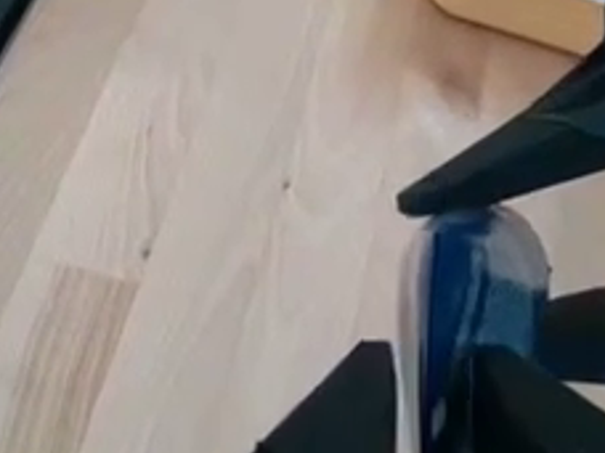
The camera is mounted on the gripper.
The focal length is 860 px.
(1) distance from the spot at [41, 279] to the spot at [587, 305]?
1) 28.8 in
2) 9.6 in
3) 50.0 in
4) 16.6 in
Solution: 2
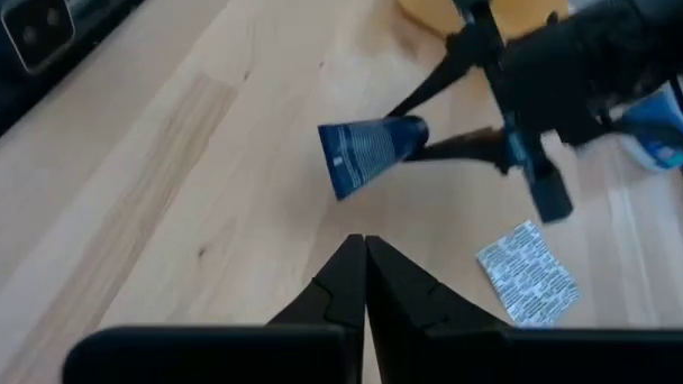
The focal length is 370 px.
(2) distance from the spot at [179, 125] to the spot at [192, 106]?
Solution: 0.8 in
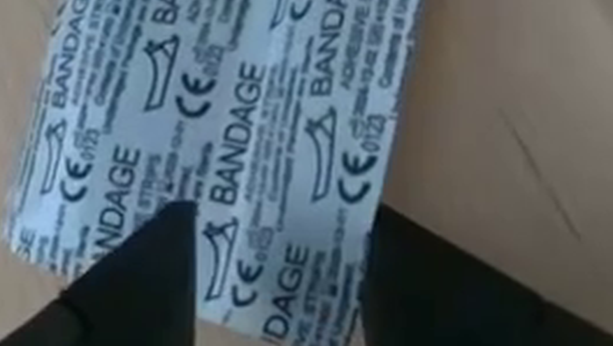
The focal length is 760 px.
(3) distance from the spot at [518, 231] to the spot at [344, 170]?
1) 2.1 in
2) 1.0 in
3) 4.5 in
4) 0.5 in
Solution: 2
